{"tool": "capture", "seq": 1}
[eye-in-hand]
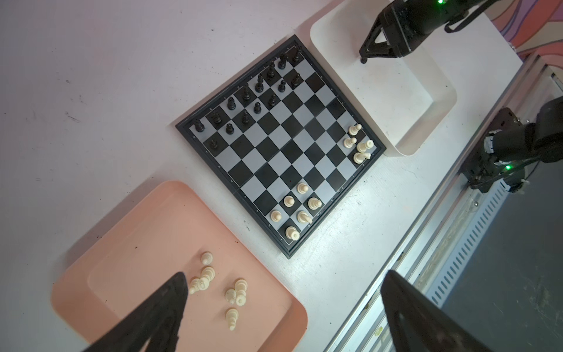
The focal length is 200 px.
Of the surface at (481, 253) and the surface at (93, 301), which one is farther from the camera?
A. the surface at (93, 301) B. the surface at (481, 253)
B

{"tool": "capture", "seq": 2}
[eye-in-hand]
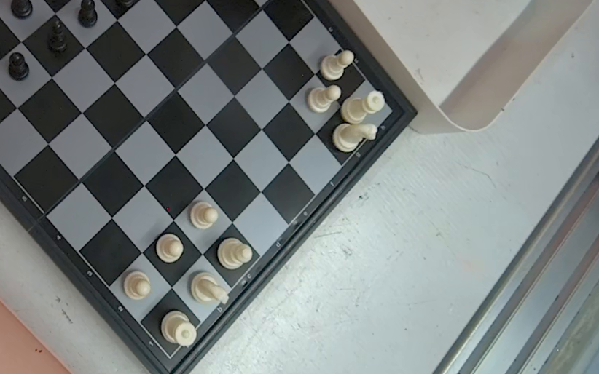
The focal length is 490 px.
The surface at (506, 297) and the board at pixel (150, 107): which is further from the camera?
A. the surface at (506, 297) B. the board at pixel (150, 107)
A

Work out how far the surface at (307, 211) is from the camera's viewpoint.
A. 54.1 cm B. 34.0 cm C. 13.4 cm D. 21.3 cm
B

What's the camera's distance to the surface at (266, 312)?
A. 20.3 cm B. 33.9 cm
B

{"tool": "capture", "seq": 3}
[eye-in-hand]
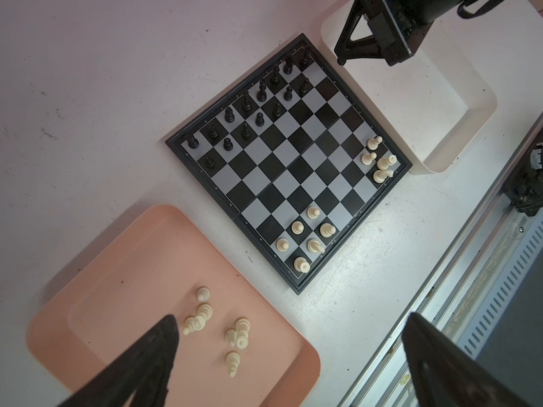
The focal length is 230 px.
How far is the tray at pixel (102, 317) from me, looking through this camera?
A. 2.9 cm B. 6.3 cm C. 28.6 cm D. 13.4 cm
C

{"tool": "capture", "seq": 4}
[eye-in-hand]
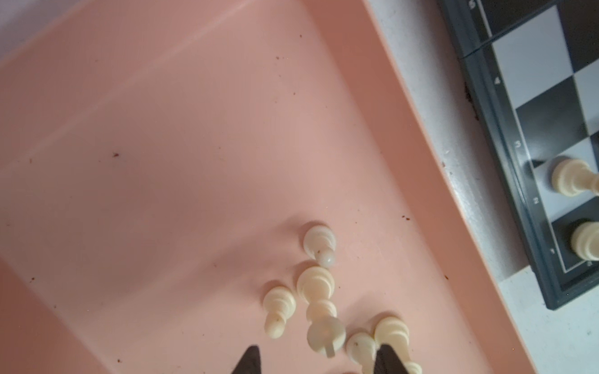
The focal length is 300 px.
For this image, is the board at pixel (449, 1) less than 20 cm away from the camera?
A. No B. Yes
B

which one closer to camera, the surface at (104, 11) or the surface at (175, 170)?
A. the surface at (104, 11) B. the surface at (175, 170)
A

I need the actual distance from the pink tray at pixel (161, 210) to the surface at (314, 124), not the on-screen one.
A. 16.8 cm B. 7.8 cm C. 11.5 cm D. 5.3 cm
B

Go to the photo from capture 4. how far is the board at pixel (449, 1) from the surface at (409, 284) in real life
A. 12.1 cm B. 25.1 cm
A

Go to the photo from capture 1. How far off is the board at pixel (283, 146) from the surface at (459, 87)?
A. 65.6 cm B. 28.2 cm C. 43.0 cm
C

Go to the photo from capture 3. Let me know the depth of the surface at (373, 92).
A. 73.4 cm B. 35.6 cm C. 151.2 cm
B

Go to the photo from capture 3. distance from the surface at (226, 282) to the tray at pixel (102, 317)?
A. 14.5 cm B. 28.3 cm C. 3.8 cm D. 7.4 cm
A

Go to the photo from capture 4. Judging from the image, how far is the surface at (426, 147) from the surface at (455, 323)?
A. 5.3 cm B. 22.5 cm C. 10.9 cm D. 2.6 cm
C

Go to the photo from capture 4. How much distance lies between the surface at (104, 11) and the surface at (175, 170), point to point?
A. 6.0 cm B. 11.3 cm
A

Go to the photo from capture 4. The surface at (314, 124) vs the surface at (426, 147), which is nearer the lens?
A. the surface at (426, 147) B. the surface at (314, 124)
A

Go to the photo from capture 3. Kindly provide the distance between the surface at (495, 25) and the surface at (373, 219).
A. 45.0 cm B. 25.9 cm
A

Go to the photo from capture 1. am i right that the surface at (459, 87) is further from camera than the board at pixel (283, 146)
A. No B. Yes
B

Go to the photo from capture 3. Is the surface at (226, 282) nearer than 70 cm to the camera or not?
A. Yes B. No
A

